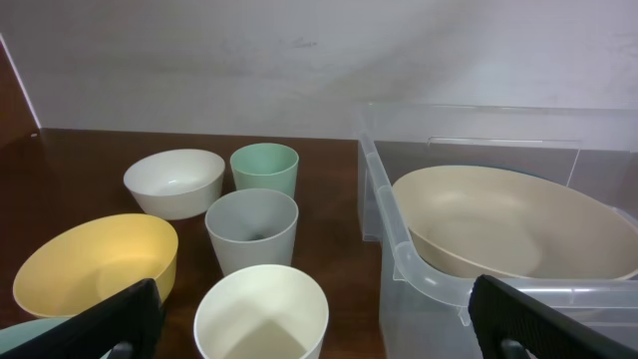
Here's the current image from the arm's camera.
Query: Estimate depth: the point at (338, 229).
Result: Approximately 15.5 in.
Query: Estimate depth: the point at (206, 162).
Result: Approximately 17.9 in.
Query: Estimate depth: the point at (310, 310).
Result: Approximately 8.6 in.
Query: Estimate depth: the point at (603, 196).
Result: Approximately 17.0 in.
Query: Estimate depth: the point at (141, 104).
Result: Approximately 24.2 in.
